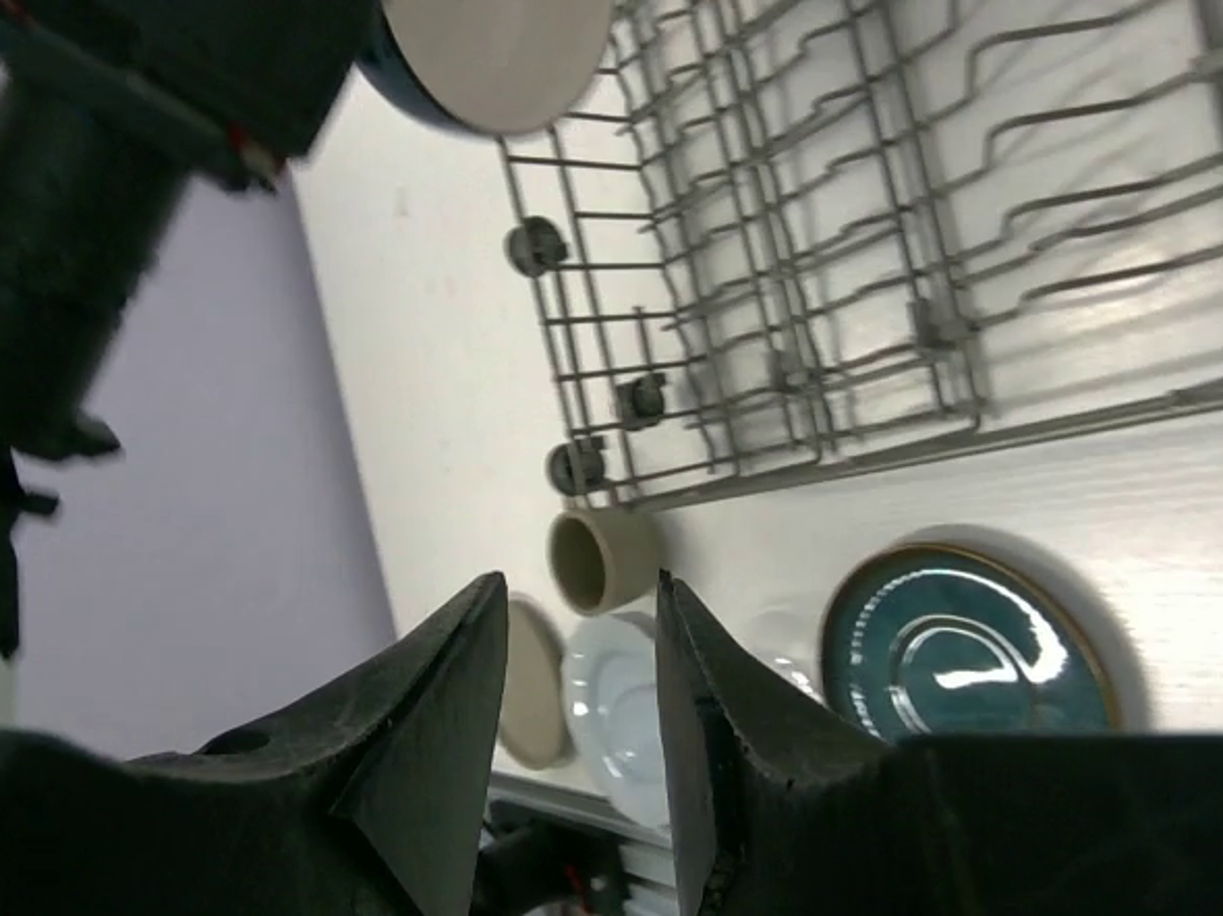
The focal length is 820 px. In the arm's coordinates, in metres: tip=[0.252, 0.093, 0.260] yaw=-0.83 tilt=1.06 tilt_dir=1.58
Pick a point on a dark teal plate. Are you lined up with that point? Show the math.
Dark teal plate: pixel (944, 641)
Where the gripper would land if lowered straight down: (1147, 441)
Offset right in the picture: about -0.068 m
Offset up in the picture: about -0.102 m
Picture right, in the arm's axes = (cos(yaw), sin(yaw)) = (cos(-0.83), sin(-0.83)) = (0.675, -0.738)
Picture up, in the arm's axes = (-sin(yaw), cos(yaw)) = (0.738, 0.675)
Move = offset right * picture right + offset up * picture up = -0.068 * (0.675, -0.738) + (-0.102) * (0.738, 0.675) = (-0.121, -0.019) m
New position = tip + move = (0.252, 0.093) + (-0.121, -0.019) = (0.131, 0.074) m
Length of the move = sqrt((-0.121)^2 + (-0.019)^2) = 0.122 m
Lined up (within 0.02 m)? 0.122 >= 0.02, so no
